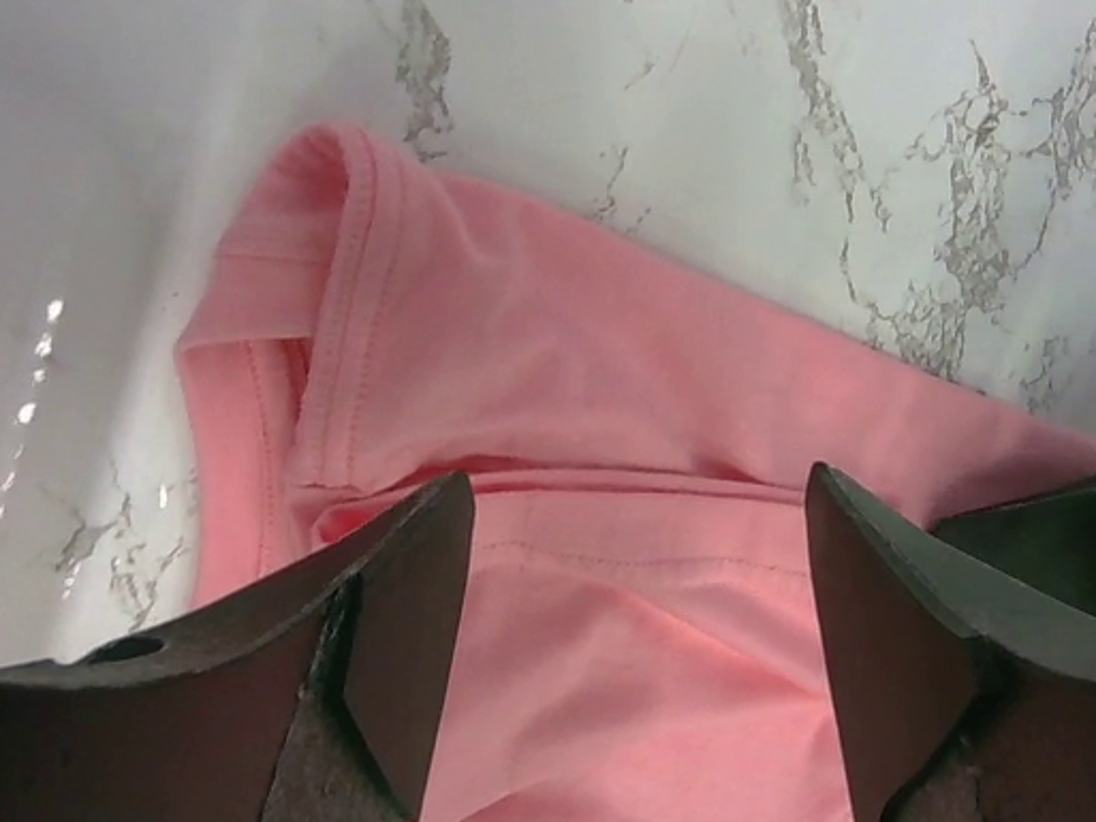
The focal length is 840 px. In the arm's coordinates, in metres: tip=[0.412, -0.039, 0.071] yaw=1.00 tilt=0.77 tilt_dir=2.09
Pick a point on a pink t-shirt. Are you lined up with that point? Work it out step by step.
Pink t-shirt: pixel (406, 323)
Spot straight below the gripper: (551, 427)
Gap right in the picture ≈ -0.032 m
Gap up in the picture ≈ 0.027 m
Picture right, in the arm's axes = (cos(yaw), sin(yaw)) = (cos(1.00), sin(1.00)) = (0.540, 0.841)
Picture up, in the arm's axes = (-sin(yaw), cos(yaw)) = (-0.841, 0.540)
Move = gap right * picture right + gap up * picture up = -0.032 * (0.540, 0.841) + 0.027 * (-0.841, 0.540) = (-0.040, -0.012) m
Target = tip + move = (0.412, -0.039) + (-0.040, -0.012) = (0.372, -0.051) m
Length of the move = sqrt((-0.040)^2 + (-0.012)^2) = 0.042 m
Lined up (within 0.02 m)? 0.042 >= 0.02, so no
